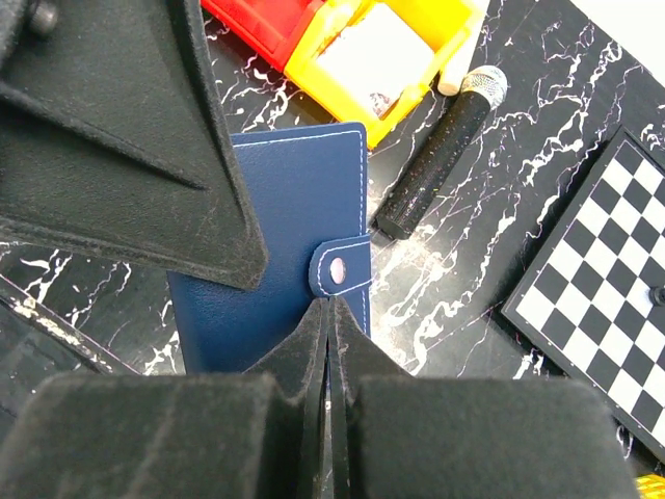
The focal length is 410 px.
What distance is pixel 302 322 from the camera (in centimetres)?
11.7

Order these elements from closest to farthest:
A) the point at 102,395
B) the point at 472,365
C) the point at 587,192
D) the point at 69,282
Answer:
the point at 102,395 < the point at 69,282 < the point at 472,365 < the point at 587,192

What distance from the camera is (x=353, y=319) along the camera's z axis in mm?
122

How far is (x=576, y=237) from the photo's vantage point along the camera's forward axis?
473mm

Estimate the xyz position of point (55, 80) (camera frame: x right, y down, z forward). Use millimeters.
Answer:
(-53, -33, 77)

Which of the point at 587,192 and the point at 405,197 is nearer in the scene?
the point at 405,197

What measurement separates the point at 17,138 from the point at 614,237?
0.573 metres

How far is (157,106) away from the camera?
9.3cm

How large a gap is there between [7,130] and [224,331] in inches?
2.97

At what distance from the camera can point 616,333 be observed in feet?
1.526

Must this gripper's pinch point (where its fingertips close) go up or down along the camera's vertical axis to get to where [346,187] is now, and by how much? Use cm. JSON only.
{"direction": "up", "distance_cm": 4.3}

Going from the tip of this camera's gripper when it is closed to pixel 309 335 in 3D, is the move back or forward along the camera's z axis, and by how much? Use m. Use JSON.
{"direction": "back", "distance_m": 0.043}

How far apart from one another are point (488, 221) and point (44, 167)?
0.458 m

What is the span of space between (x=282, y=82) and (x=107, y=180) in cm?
38.5

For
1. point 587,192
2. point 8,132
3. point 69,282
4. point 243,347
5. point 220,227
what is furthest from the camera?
point 587,192

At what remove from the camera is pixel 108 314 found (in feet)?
1.184

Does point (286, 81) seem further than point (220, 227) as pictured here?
Yes

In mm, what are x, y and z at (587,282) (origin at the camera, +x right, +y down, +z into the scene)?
(294, 33, 467)

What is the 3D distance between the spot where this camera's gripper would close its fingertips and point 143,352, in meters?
0.281

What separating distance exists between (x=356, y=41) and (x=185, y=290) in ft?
1.352

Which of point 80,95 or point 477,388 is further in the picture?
point 80,95

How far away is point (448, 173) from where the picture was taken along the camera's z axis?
0.429 metres

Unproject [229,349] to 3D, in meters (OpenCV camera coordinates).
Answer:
(-0.033, 0.031, 0.130)

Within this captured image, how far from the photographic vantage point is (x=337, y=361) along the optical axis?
8.9cm

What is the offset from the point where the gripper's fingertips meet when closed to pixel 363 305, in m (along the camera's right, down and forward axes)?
(0.014, 0.001, 0.015)

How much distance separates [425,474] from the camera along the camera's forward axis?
0.029 m

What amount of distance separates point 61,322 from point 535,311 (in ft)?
1.537
